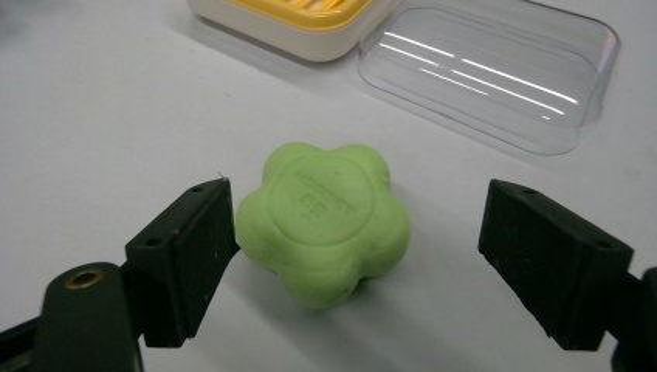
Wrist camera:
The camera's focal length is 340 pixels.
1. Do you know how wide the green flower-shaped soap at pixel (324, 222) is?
About 2.5 inches.
